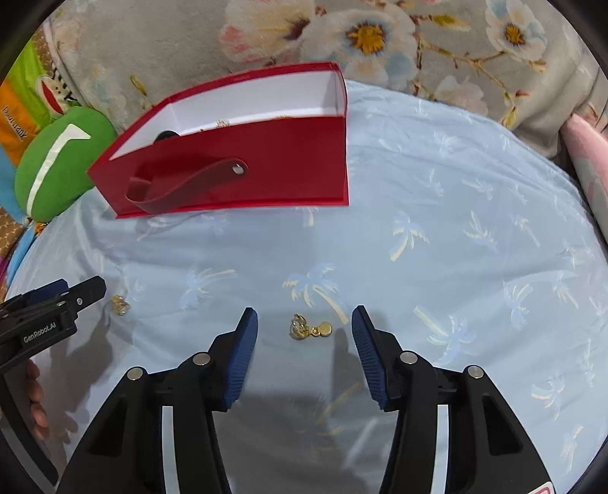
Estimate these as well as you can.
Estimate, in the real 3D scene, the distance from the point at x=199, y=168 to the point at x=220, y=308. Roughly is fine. approx 0.13 metres
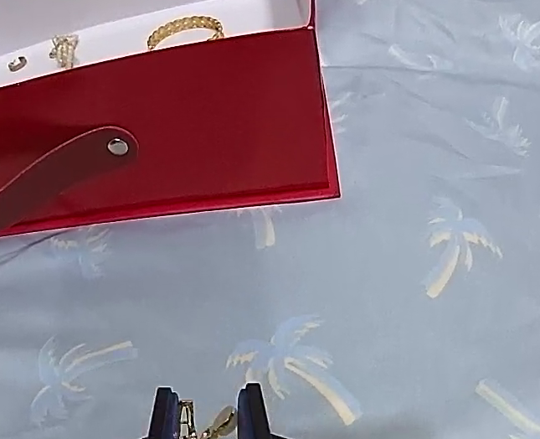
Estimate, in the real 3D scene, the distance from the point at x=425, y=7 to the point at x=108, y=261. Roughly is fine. approx 0.29 metres
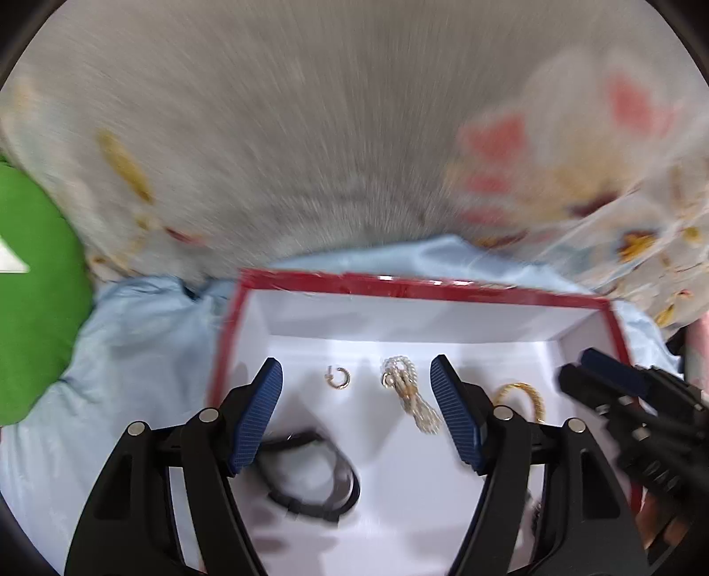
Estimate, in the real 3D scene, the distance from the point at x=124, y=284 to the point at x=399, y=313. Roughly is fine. approx 0.30 metres
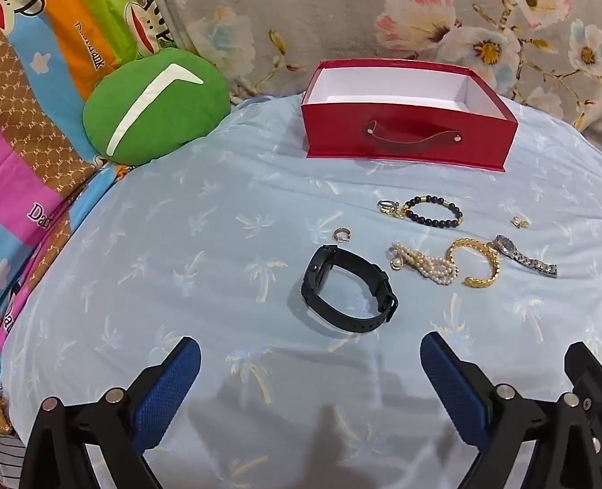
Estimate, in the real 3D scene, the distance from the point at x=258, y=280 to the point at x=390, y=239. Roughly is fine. approx 0.14 metres
